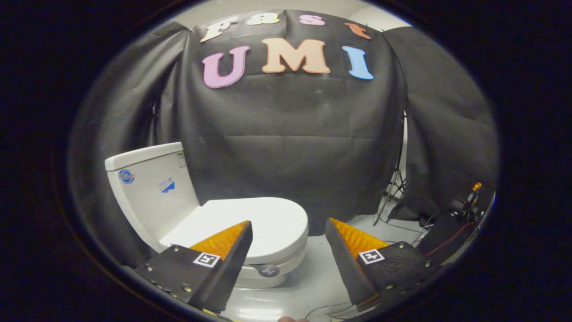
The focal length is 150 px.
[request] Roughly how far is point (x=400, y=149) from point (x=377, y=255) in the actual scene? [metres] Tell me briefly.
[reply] Looks like 1.032 metres.
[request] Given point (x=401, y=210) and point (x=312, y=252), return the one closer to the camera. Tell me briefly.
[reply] Point (x=312, y=252) is closest.
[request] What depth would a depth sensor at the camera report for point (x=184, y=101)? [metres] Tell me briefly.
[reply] The camera is 0.626 metres from point (x=184, y=101).
